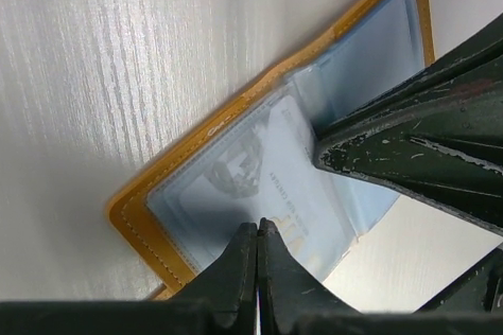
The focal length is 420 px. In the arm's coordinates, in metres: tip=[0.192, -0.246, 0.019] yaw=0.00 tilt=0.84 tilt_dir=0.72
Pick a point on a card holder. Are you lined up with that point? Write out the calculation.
Card holder: pixel (241, 169)
Spot straight below the gripper: (242, 222)
Error right in the image ≈ -0.005 m
Error up in the image ≈ 0.024 m
Image right, in the arm's axes = (cos(yaw), sin(yaw)) = (cos(0.00), sin(0.00)) = (1.000, 0.000)
Image up, in the arm's axes = (-sin(yaw), cos(yaw)) = (0.000, 1.000)
Move = error right · image right + error up · image up = -0.005 · (1.000, 0.000) + 0.024 · (0.000, 1.000) = (-0.005, 0.024) m
Target = tip + move = (0.192, -0.246) + (-0.005, 0.024) = (0.187, -0.222) m
Distance to move = √((-0.005)² + 0.024²) = 0.025 m
Lined up (within 0.02 m)? 0.025 ≥ 0.02, so no
